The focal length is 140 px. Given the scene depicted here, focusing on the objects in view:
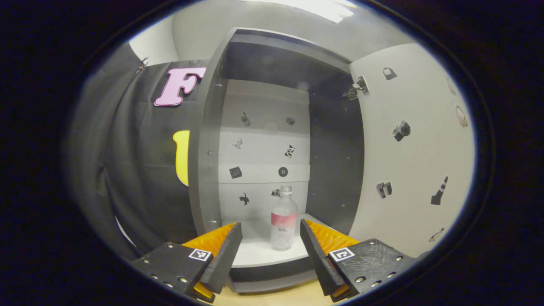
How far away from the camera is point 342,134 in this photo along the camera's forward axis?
15.32 inches

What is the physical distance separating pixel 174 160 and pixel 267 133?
47.4cm

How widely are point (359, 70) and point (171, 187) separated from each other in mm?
922

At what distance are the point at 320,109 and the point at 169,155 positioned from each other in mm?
731

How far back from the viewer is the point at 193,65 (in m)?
0.64

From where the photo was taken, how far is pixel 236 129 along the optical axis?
0.48 m

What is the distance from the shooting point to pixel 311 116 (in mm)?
563

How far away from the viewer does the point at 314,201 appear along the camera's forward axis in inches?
19.70

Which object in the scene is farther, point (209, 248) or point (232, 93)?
point (232, 93)

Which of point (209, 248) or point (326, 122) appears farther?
point (326, 122)

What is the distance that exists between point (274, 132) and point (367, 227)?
48.8 centimetres

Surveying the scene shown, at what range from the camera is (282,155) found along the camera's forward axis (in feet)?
1.73

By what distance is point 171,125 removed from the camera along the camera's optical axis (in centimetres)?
55.3

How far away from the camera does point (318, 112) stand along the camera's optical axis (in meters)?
0.52

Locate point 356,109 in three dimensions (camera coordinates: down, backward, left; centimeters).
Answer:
(-14.4, -32.5, -24.6)

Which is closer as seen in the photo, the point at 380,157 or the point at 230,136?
the point at 380,157

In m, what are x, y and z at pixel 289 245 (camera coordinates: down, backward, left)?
(0.284, -0.285, -0.048)
